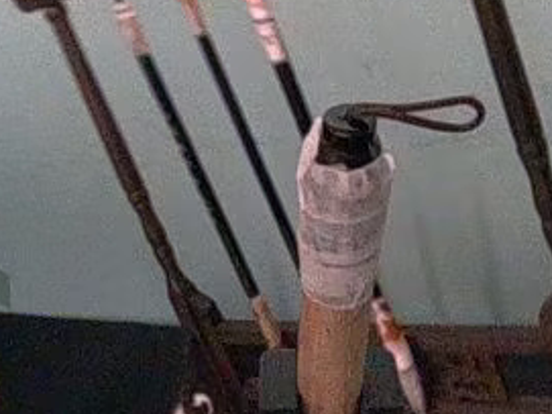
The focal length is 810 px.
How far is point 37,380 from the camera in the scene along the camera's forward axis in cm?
81.7

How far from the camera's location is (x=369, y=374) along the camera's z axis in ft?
0.515

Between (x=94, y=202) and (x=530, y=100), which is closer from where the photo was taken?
(x=530, y=100)

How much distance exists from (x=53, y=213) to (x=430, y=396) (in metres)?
0.492

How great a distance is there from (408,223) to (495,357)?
0.523 feet

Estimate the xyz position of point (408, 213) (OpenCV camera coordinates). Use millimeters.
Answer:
(92, 3, 561)

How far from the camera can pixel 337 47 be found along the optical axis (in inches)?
20.25

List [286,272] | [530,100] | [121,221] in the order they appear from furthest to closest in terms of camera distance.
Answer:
1. [121,221]
2. [286,272]
3. [530,100]

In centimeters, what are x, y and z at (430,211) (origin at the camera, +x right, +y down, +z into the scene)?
(10.5, 0.2, 54.8)

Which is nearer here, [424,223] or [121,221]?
[424,223]

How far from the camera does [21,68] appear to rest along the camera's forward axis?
0.721 m

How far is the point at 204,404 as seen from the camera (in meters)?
0.540

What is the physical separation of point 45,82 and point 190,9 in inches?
14.33

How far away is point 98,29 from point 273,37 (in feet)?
1.012

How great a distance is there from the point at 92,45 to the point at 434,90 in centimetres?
30.0

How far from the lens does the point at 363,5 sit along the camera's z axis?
0.485m

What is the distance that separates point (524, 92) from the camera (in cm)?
33.2

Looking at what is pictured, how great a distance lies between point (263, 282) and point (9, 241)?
361mm

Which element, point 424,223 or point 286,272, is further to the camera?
point 286,272

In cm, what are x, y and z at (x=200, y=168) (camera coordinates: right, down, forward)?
(-4.1, -2.2, 44.4)

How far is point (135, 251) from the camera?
77.9 centimetres

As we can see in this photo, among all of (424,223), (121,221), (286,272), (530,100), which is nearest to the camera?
(530,100)

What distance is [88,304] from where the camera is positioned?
88.5 centimetres
